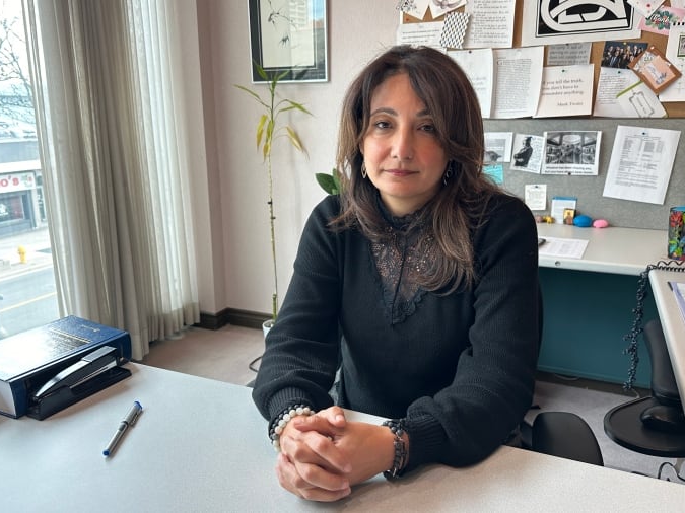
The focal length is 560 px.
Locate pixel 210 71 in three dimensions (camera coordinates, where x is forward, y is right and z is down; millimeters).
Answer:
(2933, -697, -979)

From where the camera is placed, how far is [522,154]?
2.41 metres

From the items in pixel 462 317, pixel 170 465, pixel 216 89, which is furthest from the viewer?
pixel 216 89

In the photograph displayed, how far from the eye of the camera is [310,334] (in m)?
1.07

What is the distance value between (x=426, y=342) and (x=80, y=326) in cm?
69

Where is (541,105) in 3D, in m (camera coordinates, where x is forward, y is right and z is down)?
(2.32, 0.82, -0.62)

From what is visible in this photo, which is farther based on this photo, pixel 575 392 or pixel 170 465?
pixel 575 392

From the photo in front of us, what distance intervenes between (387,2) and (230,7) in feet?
2.74

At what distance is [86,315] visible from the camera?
7.83ft

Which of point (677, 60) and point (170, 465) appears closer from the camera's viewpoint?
point (170, 465)

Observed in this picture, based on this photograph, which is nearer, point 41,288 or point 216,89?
point 41,288

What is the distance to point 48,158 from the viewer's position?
7.18 feet

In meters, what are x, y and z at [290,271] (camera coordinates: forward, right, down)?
(3.05, -0.28, 0.08)

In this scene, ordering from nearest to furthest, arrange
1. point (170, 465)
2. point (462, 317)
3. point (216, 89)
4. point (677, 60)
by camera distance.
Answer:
point (170, 465) < point (462, 317) < point (677, 60) < point (216, 89)

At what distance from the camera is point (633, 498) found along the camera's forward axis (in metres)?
0.70

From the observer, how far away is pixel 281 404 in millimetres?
866

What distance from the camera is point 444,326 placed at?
41.4 inches

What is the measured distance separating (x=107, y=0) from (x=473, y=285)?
2.13 metres

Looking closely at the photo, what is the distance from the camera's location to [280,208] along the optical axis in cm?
297

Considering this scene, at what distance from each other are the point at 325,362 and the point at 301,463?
350 mm

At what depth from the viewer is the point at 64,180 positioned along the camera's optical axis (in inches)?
87.8

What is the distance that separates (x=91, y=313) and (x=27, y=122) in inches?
32.7

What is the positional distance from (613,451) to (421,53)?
5.62 ft
